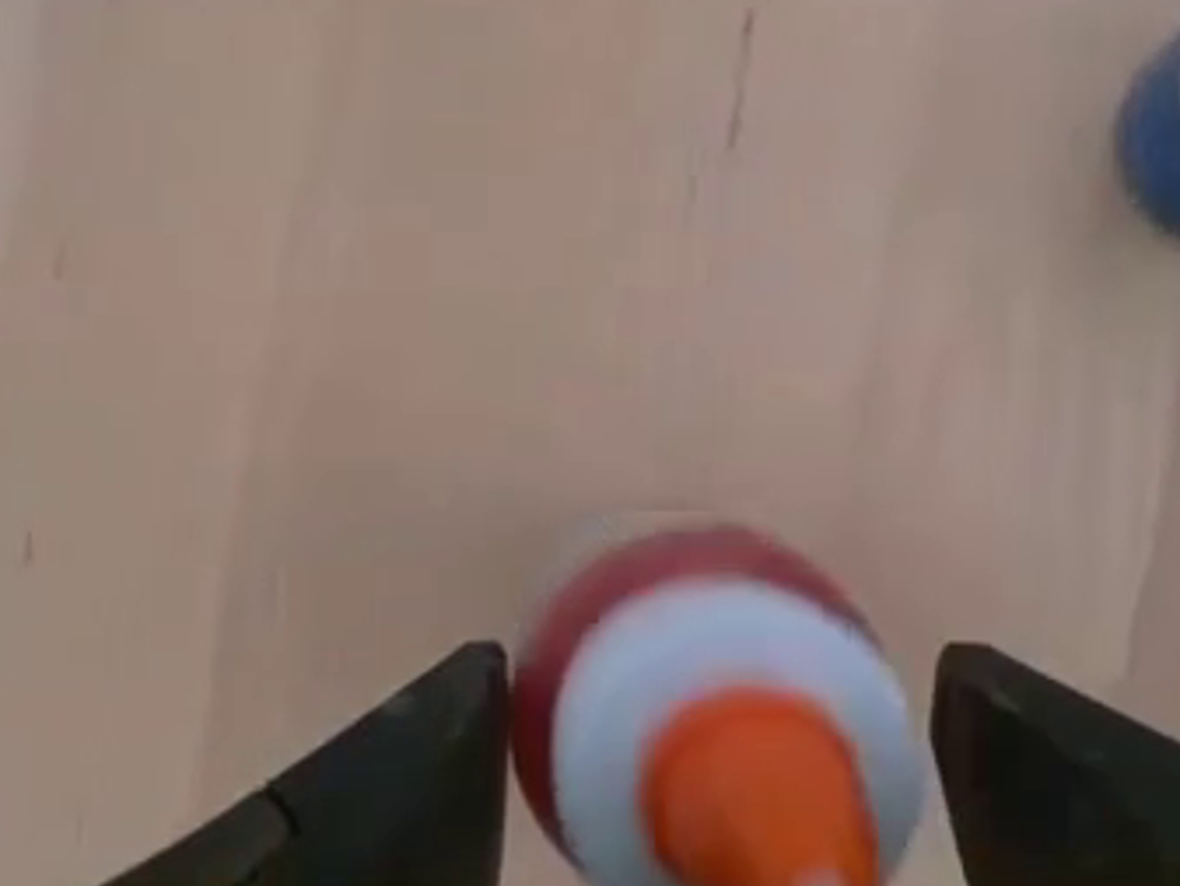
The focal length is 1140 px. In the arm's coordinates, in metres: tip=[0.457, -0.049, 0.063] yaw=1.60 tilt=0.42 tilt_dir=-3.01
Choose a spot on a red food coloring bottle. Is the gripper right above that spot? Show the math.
Red food coloring bottle: pixel (712, 754)
Going straight down, the gripper lands at: (705, 713)
Gap right in the image: about -0.001 m
Gap up in the image: about 0.001 m
Image right, in the arm's axes = (cos(yaw), sin(yaw)) = (cos(1.60), sin(1.60)) = (-0.029, 1.000)
Image up, in the arm's axes = (-sin(yaw), cos(yaw)) = (-1.000, -0.029)
Move = gap right * image right + gap up * image up = -0.001 * (-0.029, 1.000) + 0.001 * (-1.000, -0.029) = (-0.001, -0.001) m
Target = tip + move = (0.457, -0.049) + (-0.001, -0.001) = (0.456, -0.050) m
Length of the move = sqrt((-0.001)^2 + (-0.001)^2) = 0.001 m
Lined up (within 0.02 m)? 0.001 < 0.02, so yes
